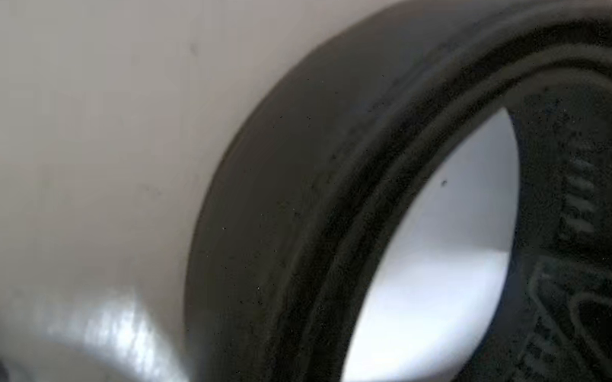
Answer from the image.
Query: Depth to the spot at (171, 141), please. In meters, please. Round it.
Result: Approx. 0.09 meters.
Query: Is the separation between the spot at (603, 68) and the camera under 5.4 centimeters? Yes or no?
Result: No.
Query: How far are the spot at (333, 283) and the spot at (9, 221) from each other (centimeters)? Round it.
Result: Approx. 5 centimeters.
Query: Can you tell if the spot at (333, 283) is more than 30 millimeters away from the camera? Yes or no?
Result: Yes.
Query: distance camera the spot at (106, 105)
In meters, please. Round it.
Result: Approx. 0.08 meters.
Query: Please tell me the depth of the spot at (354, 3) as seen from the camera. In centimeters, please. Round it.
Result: Approx. 10 centimeters.
